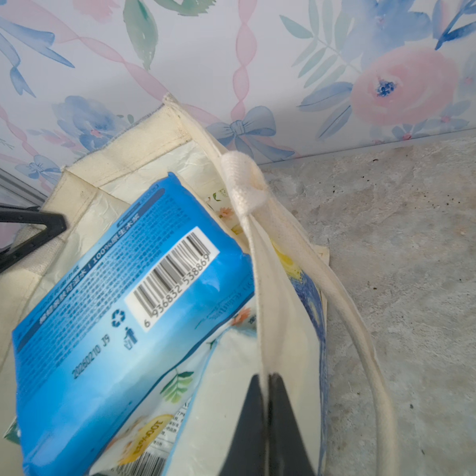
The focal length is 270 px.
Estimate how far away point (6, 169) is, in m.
0.690
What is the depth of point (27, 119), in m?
0.541
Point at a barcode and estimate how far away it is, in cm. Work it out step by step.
Pixel: (182, 265)
Opposite edges: (134, 316), (207, 238)
Span in the image = √((207 − 134)² + (316 − 238)²) = 107 px
Real span ≈ 5.4 cm
Distance from the camera = focal length × real span / span in the image = 270 × 5.4 / 107 = 13.6 cm
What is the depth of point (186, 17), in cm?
35.9
